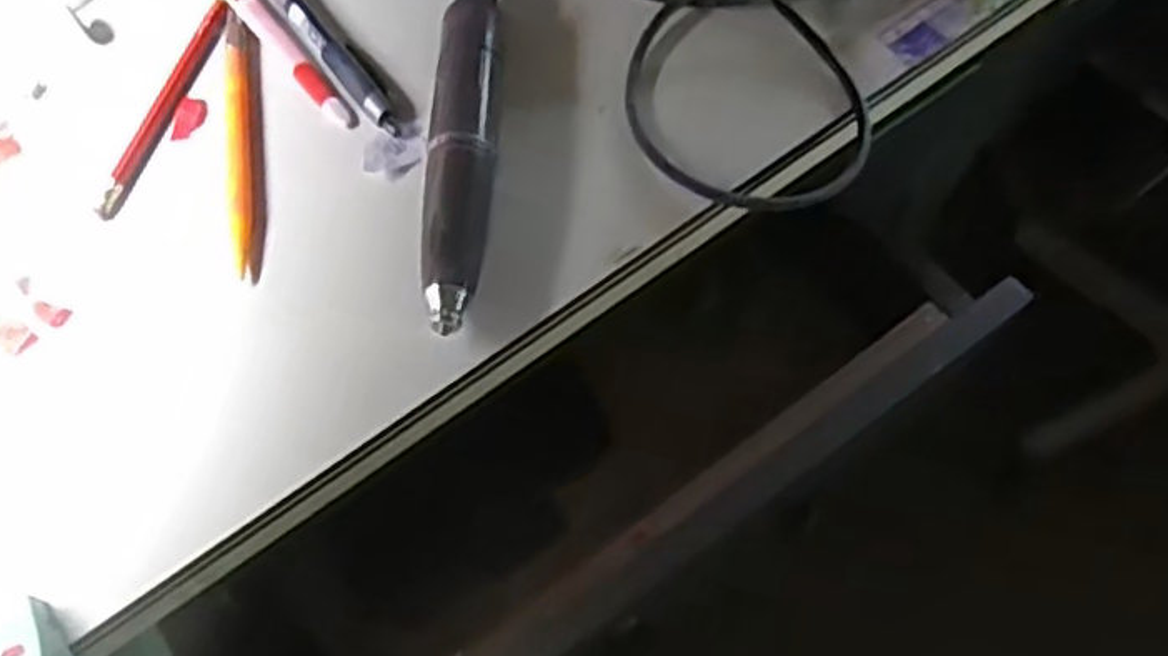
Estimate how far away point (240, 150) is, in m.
0.41
